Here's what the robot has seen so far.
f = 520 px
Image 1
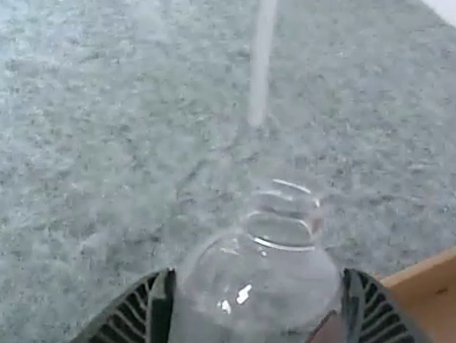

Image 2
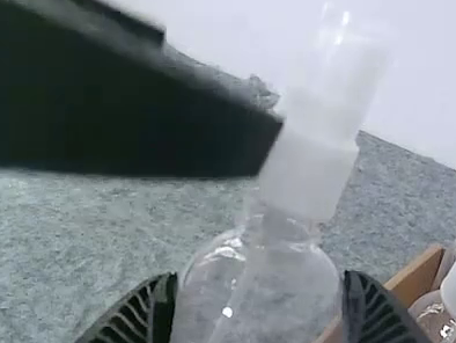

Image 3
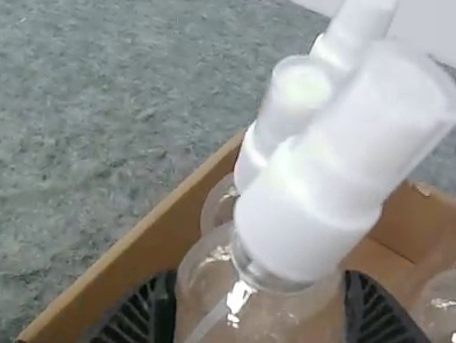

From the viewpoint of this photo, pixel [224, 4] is 45 centimetres away.
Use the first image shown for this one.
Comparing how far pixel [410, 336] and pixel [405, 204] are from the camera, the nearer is pixel [410, 336].
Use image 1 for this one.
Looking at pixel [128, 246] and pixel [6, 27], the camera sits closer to pixel [128, 246].
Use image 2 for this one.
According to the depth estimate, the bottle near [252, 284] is 11 centimetres from the camera.
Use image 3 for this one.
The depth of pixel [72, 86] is 36 centimetres.
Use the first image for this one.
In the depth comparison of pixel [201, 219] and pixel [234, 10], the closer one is pixel [201, 219].
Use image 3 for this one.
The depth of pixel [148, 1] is 44 centimetres.
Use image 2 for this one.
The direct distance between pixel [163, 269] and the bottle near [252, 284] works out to 26 centimetres.
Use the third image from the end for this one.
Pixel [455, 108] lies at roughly 44 centimetres from the camera.
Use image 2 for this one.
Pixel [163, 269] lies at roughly 35 centimetres from the camera.
